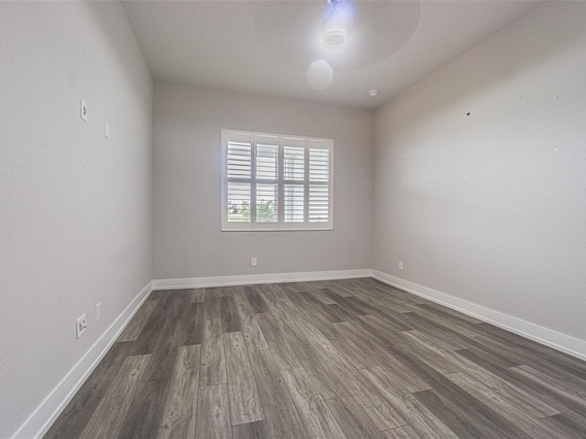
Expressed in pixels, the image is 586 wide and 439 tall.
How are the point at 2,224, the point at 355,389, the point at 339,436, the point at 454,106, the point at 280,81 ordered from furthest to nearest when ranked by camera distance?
the point at 280,81 → the point at 454,106 → the point at 355,389 → the point at 339,436 → the point at 2,224

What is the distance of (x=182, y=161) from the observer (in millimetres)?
3628

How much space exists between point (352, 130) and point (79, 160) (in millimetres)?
3629

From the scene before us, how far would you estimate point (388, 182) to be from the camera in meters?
3.99

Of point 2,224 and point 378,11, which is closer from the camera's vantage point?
point 2,224

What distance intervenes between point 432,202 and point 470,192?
19.9 inches

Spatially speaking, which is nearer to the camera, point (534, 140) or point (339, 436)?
point (339, 436)

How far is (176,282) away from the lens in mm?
3619

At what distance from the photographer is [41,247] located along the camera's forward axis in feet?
4.07

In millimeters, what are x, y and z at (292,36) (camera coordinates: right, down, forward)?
(0, -1735, 2551)

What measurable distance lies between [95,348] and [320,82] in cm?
349

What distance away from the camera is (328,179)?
13.8ft

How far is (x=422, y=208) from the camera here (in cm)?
334

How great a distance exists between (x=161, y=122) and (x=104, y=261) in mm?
2277

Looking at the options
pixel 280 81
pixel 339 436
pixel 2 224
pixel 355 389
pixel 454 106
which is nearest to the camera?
pixel 2 224

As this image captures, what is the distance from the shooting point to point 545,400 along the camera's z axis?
1.43 m

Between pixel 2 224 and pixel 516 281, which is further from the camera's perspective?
pixel 516 281

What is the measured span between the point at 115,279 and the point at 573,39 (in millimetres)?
3919

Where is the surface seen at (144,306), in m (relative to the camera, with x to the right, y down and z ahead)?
(-1.58, 0.94, 2.93)

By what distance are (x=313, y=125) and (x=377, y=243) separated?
6.89ft

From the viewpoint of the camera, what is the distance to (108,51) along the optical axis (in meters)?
2.02

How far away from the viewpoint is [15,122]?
1.08m

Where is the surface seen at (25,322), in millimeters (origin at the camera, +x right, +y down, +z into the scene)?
(-1094, 421, 1133)
